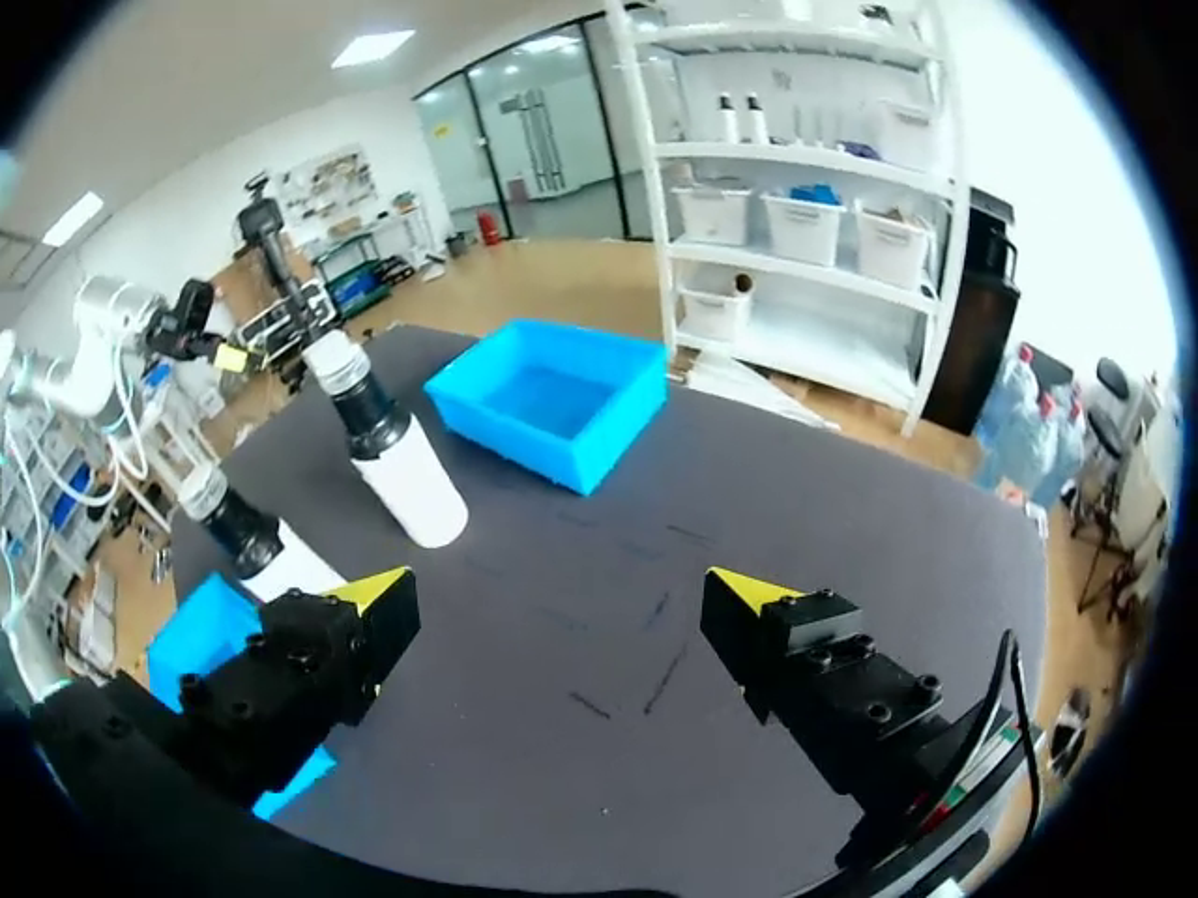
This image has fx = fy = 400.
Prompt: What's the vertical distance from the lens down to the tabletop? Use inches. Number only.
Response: 11.3

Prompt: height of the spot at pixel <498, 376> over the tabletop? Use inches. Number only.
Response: 0.7

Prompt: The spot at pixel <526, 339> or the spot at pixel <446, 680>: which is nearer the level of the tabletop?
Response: spot at pixel <446, 680>

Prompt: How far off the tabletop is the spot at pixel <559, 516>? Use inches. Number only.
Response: 0.0

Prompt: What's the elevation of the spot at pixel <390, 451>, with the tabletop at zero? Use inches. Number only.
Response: 4.7

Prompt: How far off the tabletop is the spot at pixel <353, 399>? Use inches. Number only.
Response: 6.5

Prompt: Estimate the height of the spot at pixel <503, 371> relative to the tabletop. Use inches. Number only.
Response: 0.8

